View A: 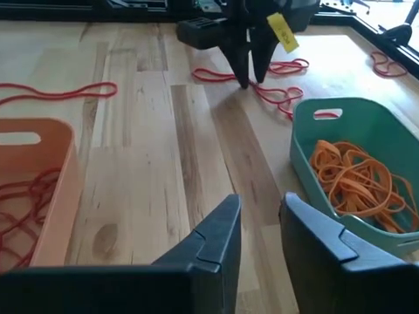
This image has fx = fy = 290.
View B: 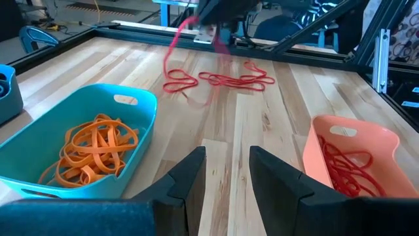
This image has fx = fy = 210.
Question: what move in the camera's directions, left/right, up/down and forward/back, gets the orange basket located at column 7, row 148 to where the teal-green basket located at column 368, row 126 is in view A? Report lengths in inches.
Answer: 12.8 inches right / 1.0 inches up / 2.8 inches forward

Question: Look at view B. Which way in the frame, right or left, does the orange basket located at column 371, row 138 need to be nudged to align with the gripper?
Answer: Left

